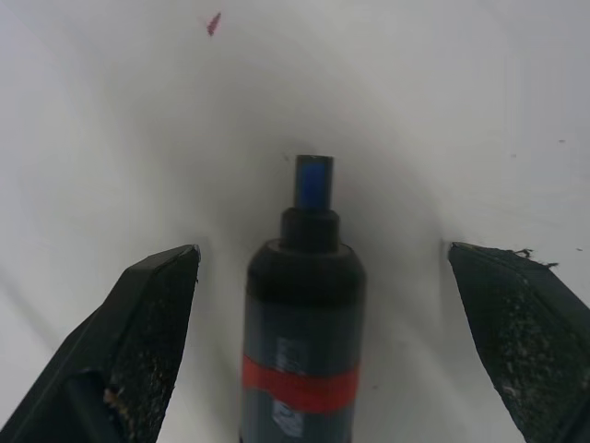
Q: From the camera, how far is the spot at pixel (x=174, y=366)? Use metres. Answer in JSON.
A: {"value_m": 0.078}
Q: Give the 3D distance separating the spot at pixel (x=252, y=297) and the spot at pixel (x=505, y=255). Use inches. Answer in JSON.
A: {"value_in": 2.3}
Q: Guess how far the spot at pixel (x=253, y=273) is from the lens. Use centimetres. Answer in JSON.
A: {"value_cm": 8.8}
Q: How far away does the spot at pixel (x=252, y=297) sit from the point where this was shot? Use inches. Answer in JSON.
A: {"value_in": 3.5}
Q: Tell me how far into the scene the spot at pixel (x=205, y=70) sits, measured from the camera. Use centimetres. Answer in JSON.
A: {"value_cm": 10.6}
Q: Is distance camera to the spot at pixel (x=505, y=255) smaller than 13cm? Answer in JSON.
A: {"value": true}
